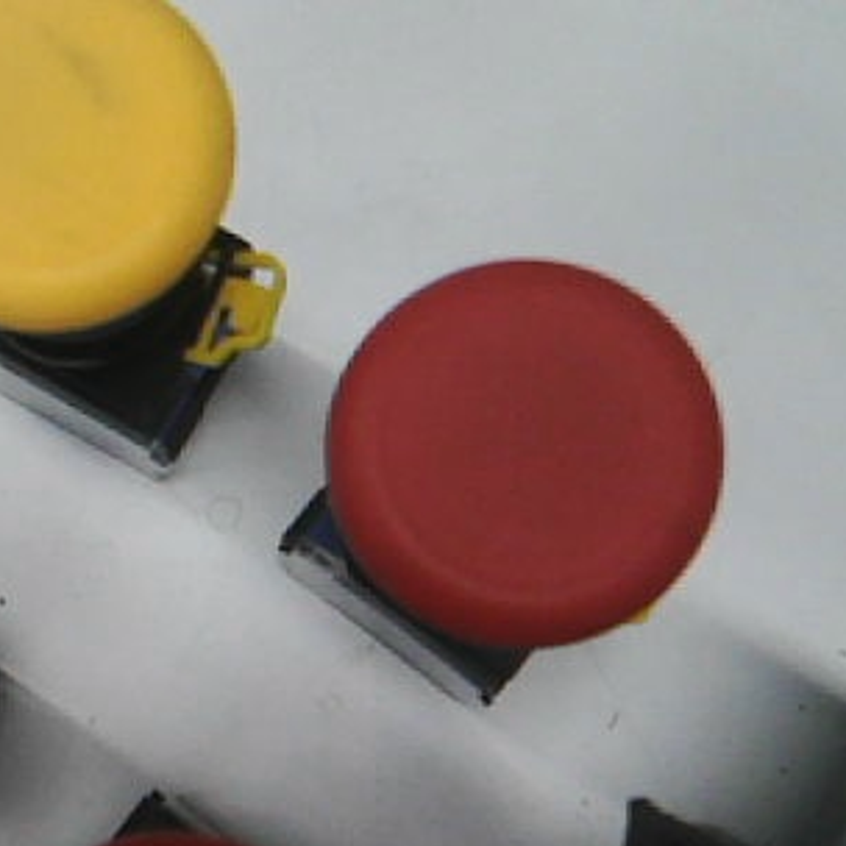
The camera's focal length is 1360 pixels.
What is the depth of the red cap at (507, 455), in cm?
13.2
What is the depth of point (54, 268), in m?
0.14
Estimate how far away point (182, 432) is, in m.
0.19
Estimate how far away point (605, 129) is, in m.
0.22
